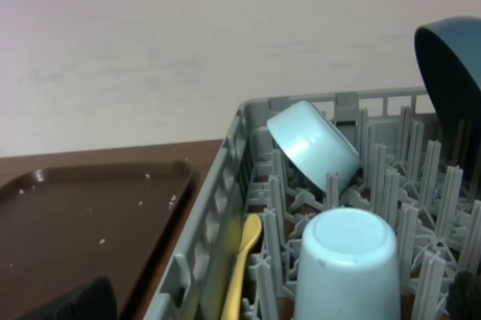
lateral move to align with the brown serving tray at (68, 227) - left 261 millimeters
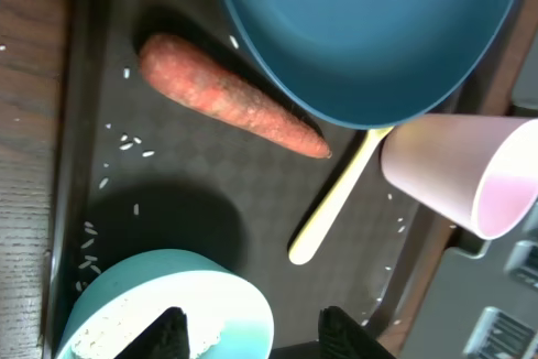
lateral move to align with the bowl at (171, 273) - left 36 millimeters
